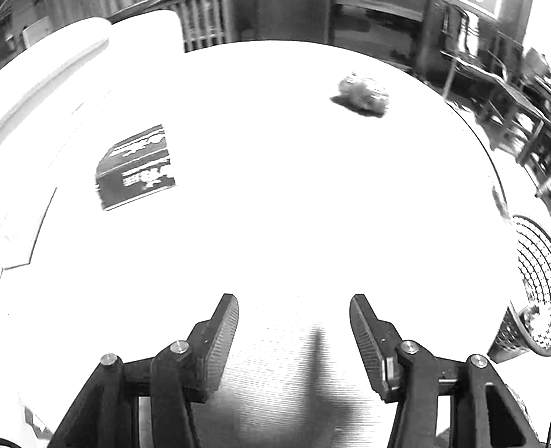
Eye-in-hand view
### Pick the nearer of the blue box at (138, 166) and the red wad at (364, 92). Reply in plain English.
In the depth comparison of the blue box at (138, 166) and the red wad at (364, 92), the closer one is the blue box.

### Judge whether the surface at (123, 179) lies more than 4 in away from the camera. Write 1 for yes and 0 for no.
1

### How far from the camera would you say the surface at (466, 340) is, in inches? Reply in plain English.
The surface at (466, 340) lies at roughly 5.2 in from the camera.

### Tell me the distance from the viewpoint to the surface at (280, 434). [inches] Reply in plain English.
The surface at (280, 434) lies at roughly 4.4 in from the camera.

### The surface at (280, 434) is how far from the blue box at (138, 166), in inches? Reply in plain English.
Taking depth into account, the blue box at (138, 166) and the surface at (280, 434) are 9.8 in apart.

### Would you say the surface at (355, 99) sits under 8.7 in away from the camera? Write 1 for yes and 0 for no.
0

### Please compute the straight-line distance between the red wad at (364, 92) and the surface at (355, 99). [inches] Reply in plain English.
The estimated distance from the surface at (355, 99) to the red wad at (364, 92) is 0.7 in.

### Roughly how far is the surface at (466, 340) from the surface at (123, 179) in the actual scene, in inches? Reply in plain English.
From the surface at (466, 340) to the surface at (123, 179) it is 13.1 in.

